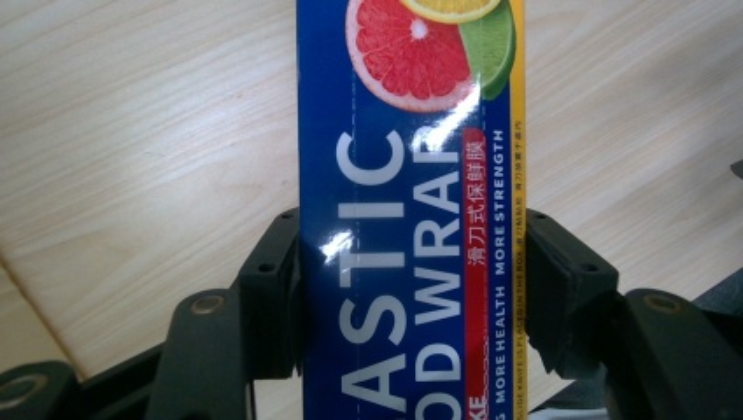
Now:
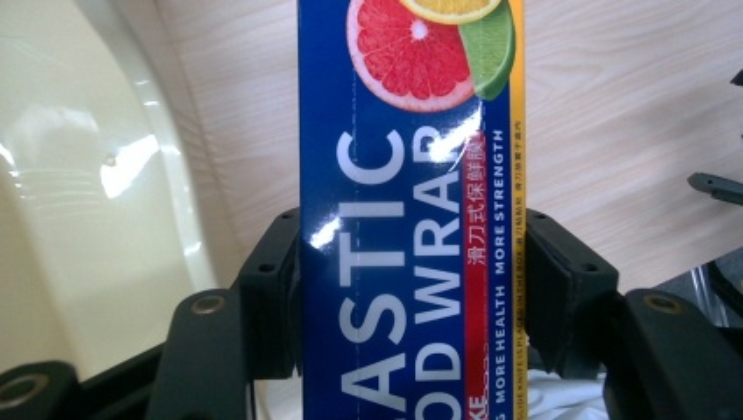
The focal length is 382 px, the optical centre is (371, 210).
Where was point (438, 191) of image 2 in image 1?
moved
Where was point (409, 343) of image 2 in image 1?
moved
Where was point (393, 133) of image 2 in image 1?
moved
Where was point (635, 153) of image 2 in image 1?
[645, 126]
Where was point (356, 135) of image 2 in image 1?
moved
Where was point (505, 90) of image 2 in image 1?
moved
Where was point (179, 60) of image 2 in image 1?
out of view
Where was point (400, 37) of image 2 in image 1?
moved
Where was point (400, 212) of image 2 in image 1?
moved
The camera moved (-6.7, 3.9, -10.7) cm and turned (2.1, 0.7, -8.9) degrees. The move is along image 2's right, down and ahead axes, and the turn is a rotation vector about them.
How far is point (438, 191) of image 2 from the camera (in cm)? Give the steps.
Same point in image 1: it moved, so can't triangulate
Depth by eye ≈ 8.3 cm
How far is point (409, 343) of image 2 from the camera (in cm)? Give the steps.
Same point in image 1: it moved, so can't triangulate
Depth by eye ≈ 8.3 cm
